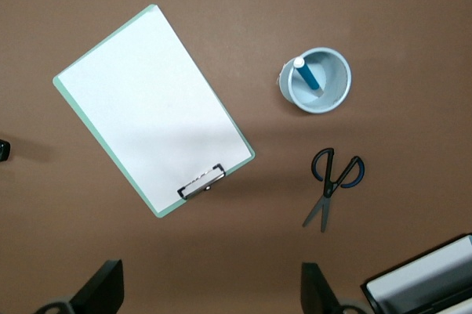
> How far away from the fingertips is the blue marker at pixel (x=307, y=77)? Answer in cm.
35.5
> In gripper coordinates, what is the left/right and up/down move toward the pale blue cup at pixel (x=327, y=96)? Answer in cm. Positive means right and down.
[16.5, -12.3]
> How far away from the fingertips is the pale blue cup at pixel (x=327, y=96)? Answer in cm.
40.0
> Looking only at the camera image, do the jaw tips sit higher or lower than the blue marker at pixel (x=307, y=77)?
lower
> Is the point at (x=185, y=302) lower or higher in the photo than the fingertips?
lower
